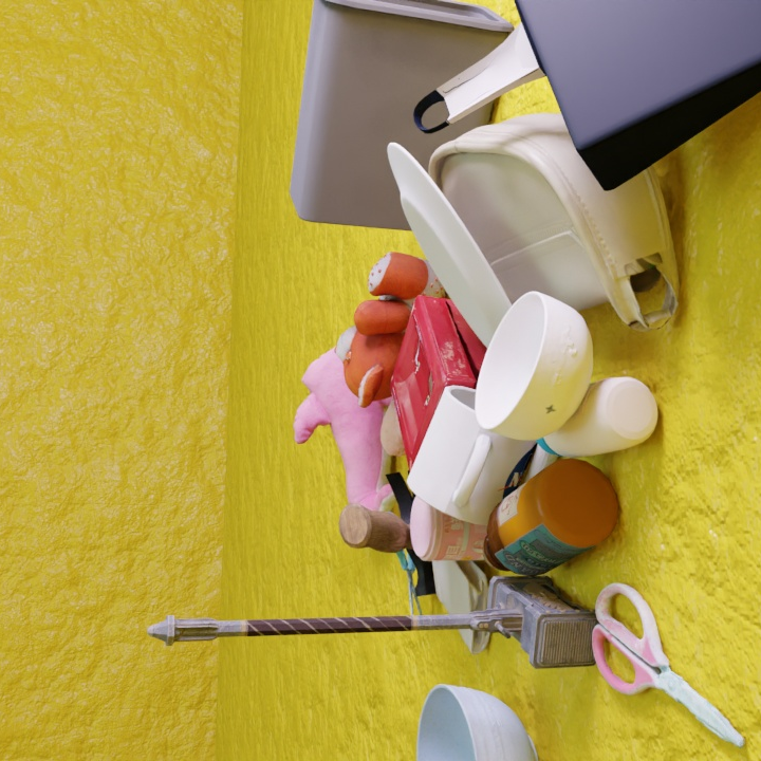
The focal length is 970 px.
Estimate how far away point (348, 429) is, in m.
1.172
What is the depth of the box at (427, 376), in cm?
95.8
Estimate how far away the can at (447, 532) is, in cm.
91.1
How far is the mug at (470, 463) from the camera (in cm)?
82.4
